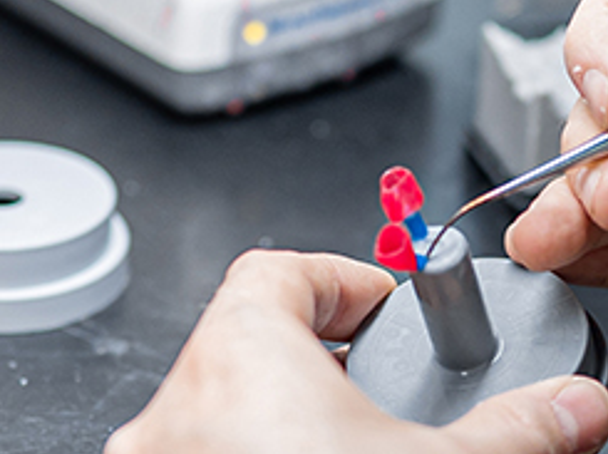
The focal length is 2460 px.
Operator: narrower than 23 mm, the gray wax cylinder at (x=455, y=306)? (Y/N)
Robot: Y.
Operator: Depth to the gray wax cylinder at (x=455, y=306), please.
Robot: 465 mm.
